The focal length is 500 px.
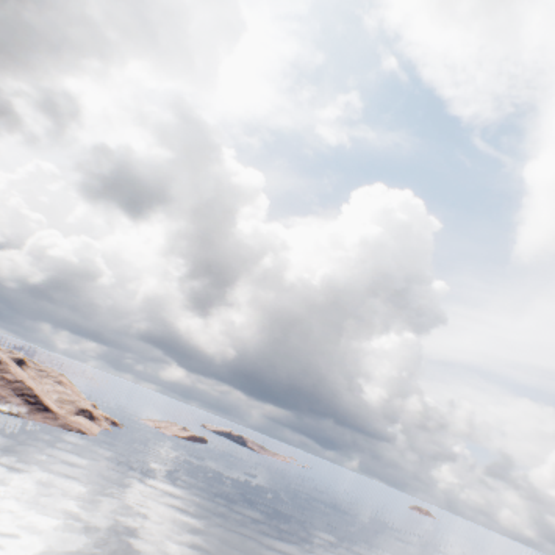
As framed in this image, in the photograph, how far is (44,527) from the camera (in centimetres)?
6241

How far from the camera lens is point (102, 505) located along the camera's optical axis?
78911 mm

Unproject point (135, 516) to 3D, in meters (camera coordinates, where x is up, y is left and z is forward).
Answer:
(-37.40, 21.15, 79.31)

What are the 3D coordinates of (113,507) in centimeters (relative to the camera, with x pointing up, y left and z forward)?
(-3613, 2462, 8013)

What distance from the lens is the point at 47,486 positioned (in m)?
78.4

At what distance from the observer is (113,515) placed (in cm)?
7629

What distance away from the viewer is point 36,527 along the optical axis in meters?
61.6

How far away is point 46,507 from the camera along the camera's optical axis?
6942 cm

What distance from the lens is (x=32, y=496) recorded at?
2829 inches

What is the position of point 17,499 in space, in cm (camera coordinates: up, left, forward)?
(-2929, 3295, 6863)

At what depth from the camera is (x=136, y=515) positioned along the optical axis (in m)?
80.4

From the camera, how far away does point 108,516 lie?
245ft
